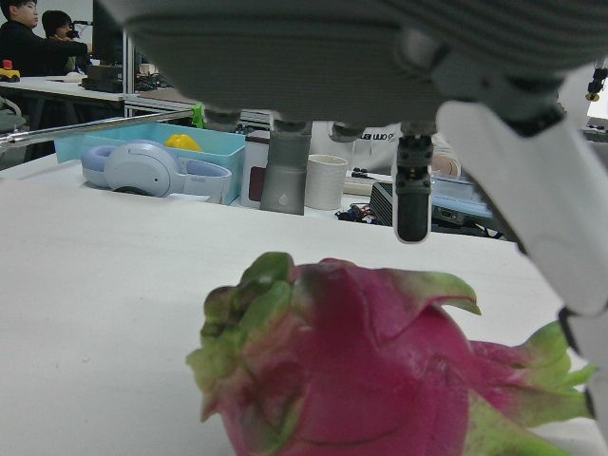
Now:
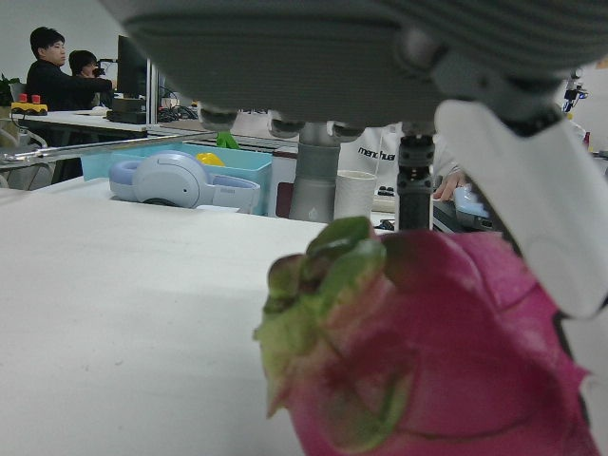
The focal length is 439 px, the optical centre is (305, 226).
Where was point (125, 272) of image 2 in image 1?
[95, 267]
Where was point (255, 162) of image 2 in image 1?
[228, 146]
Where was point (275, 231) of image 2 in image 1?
[242, 223]
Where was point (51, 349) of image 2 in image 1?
[24, 347]
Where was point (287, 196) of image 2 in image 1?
[259, 180]
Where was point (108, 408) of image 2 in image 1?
[75, 403]
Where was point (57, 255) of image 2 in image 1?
[29, 249]
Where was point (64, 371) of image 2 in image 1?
[35, 369]
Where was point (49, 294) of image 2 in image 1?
[22, 292]
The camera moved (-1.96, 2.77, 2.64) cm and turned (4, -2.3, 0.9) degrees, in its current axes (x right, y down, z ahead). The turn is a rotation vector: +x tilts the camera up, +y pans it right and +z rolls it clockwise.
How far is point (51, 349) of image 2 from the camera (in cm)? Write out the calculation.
Match in image 1: (24, 347)
Lens distortion: small
Without the rotation = (24, 347) rotated by (-4, 2.3, -0.9) degrees = (45, 382)
Shift in y = 382 - 349 = 33 px
Pixels from centre = 382 - 226 = 156 px
Depth = (focal length * move down - pixels from centre * move ahead) / shift = (439 * 2.77 - 156 * 2.64) / 33 = (1216.03 - 411.84) / 33 = 804.19 / 33 = 24.4 cm
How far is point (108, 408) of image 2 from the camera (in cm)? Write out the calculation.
Match in image 1: (75, 403)
Lens distortion: small
Without the rotation = (75, 403) rotated by (-4, 2.3, -0.9) degrees = (93, 439)
Shift in y = 439 - 408 = 31 px
Pixels from centre = 439 - 226 = 213 px
Depth = (focal length * move down - pixels from centre * move ahead) / shift = (439 * 2.77 - 213 * 2.64) / 31 = (1216.03 - 562.32) / 31 = 653.71 / 31 = 21.1 cm
